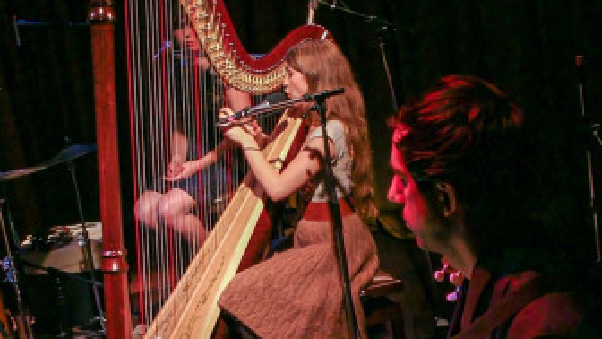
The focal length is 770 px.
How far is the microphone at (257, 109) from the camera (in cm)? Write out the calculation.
Edge pixels: (218, 127), (285, 93)
Actual size across the view ≈ 32.3 cm
Size in the image = √((285 − 218)² + (127 − 93)²) = 75 px
Distance = focal length × actual size / size in the image = 770 × 32.3 / 75 = 331.6 cm
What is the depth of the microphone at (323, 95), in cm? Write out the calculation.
Edge pixels: (301, 100), (344, 91)
Actual size across the view ≈ 17.4 cm
Size in the image = √((344 − 301)² + (100 − 91)²) = 44 px
Distance = focal length × actual size / size in the image = 770 × 17.4 / 44 = 304.5 cm
